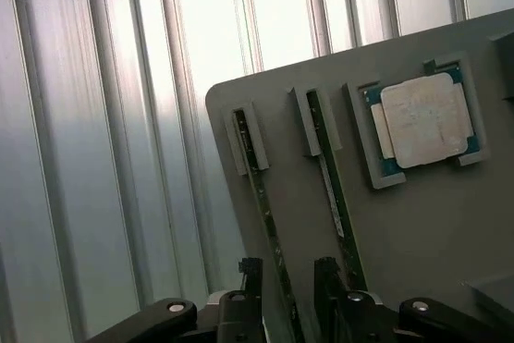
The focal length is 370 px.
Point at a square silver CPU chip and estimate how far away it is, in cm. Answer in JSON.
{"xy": [422, 121], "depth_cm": 18.5}
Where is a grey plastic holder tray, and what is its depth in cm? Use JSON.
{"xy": [455, 223], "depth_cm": 20.0}
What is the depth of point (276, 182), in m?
0.196
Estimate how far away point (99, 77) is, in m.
0.204
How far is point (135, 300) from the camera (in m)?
0.205
